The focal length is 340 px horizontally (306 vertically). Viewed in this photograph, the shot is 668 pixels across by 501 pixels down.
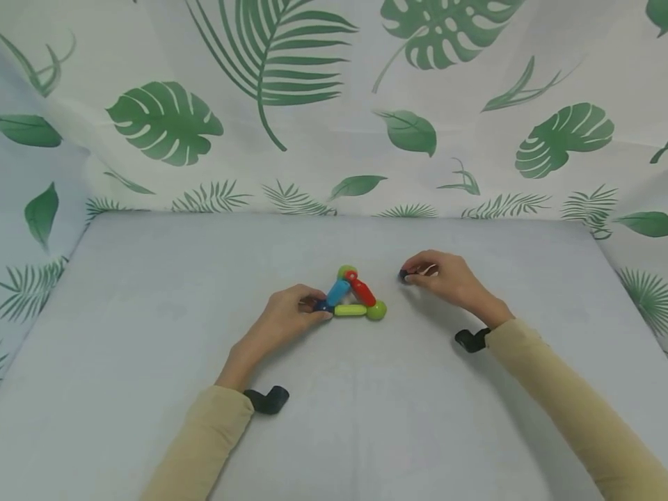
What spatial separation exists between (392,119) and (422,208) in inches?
9.92

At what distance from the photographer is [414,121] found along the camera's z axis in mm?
460

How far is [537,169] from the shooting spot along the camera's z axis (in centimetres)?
54.1

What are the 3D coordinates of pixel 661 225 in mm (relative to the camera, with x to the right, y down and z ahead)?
(571, -48, 562)

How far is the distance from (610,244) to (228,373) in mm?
730

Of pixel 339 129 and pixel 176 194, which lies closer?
pixel 339 129

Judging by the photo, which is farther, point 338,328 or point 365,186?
point 365,186

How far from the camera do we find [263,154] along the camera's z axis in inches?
21.35

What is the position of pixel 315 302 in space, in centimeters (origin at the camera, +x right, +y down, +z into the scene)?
(-3.0, 9.5, 55.4)

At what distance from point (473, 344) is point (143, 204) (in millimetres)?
625

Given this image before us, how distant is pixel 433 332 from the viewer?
542 millimetres

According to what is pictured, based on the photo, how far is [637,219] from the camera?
1.924ft

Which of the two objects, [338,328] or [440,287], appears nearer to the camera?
[440,287]

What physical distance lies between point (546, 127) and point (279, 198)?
44.8cm

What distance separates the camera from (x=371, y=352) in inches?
20.41

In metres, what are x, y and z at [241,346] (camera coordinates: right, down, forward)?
(-0.118, 0.137, 0.437)

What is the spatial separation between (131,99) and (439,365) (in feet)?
1.962

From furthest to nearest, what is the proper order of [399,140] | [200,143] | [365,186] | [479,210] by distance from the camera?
1. [479,210]
2. [365,186]
3. [200,143]
4. [399,140]

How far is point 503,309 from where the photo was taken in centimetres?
44.0

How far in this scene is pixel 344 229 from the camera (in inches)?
26.97

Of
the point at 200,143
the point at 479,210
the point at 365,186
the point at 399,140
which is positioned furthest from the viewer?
the point at 479,210

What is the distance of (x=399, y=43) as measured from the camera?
378 mm

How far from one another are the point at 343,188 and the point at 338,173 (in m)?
0.049
